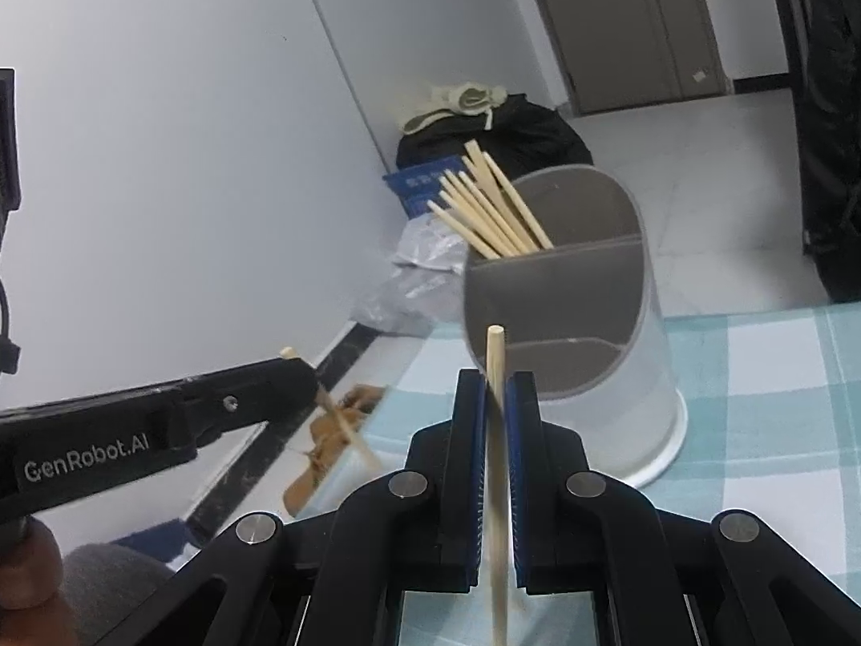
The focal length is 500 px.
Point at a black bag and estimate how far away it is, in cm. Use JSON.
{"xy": [526, 137], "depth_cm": 138.1}
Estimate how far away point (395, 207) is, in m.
1.506
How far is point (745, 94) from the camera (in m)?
2.172
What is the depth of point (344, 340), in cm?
127.4
